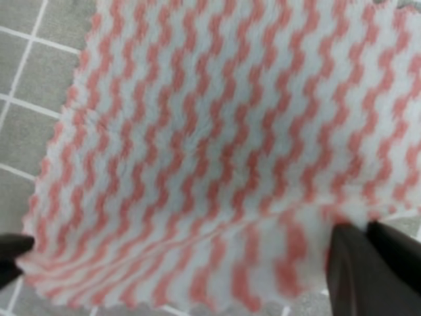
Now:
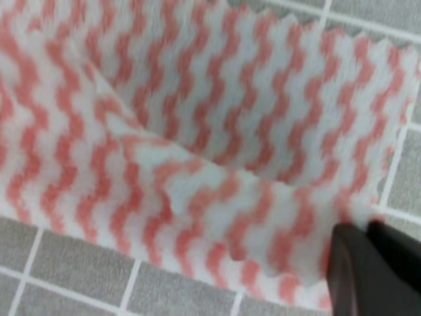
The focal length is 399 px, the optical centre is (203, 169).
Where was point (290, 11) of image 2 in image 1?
out of view
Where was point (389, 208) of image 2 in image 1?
out of view
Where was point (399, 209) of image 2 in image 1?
out of view
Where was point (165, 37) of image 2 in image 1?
[252, 14]
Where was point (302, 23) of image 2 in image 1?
[376, 0]
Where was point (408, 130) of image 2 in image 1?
out of view
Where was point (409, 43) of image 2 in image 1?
out of view
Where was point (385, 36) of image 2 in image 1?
out of view
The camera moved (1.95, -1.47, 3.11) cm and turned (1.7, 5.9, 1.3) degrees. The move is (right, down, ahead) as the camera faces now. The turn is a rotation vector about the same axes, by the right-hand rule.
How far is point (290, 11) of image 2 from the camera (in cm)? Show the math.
In image 1: out of view, so can't triangulate
Estimated depth ≈ 19.2 cm
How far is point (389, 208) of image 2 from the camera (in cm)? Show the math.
In image 1: out of view, so can't triangulate
Estimated depth ≈ 18.3 cm
